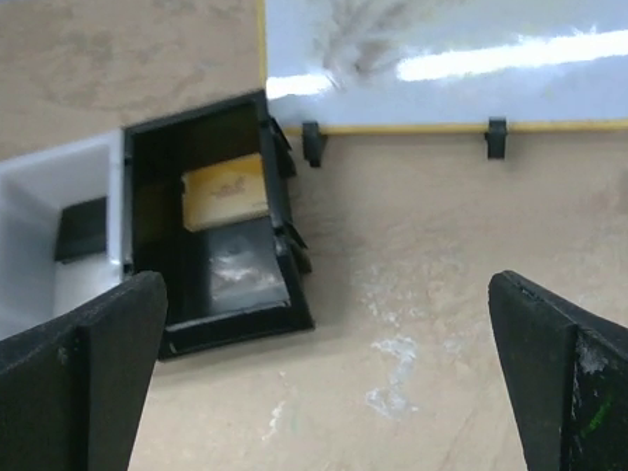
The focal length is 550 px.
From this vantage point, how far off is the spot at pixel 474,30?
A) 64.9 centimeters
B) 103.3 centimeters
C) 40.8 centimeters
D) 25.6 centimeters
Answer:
C) 40.8 centimeters
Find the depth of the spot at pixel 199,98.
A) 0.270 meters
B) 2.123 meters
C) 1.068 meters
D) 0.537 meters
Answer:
D) 0.537 meters
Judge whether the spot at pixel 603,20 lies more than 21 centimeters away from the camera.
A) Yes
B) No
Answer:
A) Yes
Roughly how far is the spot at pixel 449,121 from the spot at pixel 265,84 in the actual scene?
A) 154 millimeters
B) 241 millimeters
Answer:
A) 154 millimeters
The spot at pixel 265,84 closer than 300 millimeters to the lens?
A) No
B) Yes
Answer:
A) No
